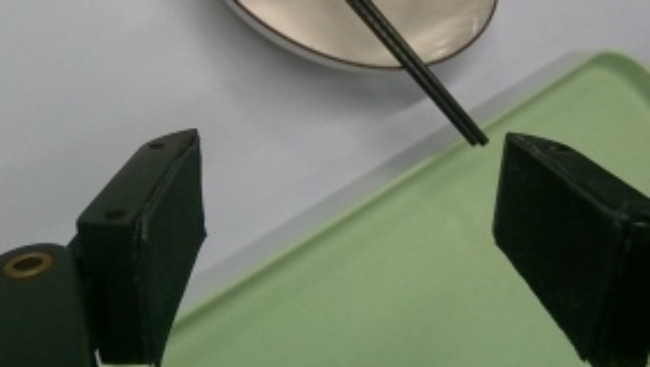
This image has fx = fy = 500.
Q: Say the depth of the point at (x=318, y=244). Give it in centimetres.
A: 22.2 centimetres
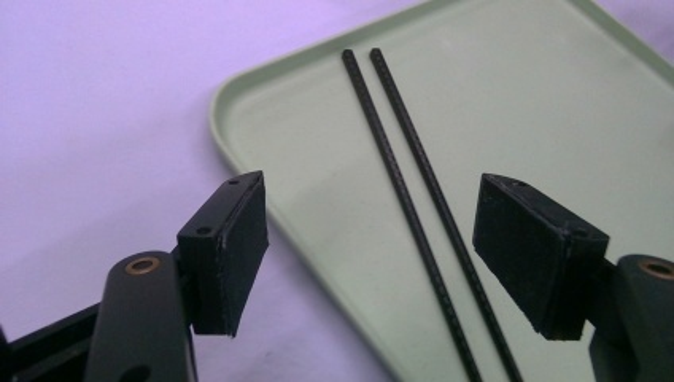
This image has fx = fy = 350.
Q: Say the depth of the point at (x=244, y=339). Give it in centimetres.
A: 13.7 centimetres
